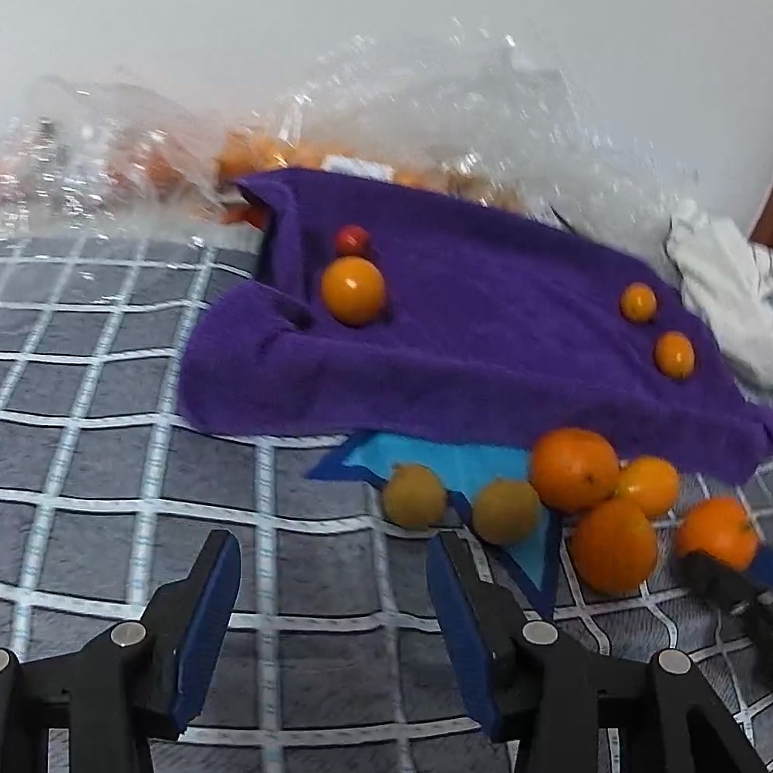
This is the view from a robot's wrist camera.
If the small orange at column 351, row 284 marks the destination, how far should the purple towel at column 501, row 340 travel left/right, up/down and forward/back as the camera sees it? Answer: Left by 89 mm, up by 21 mm and back by 32 mm
From where the camera sits, is the dull yellow-green fruit at column 505, row 507 closer or farther than the purple towel at column 501, row 340? Answer: Closer
In this photo, which way must the dull yellow-green fruit at column 505, row 507 travel vertically to reach the small orange at column 351, row 284: up or down? Answer: Up
Getting the dull yellow-green fruit at column 505, row 507 to the small orange at column 351, row 284 means moving it which way on screen, right or left? Answer: Left
Fingers open to 10 mm. Is the small orange at column 351, row 284 too wide for them? Answer yes or no. Answer: Yes
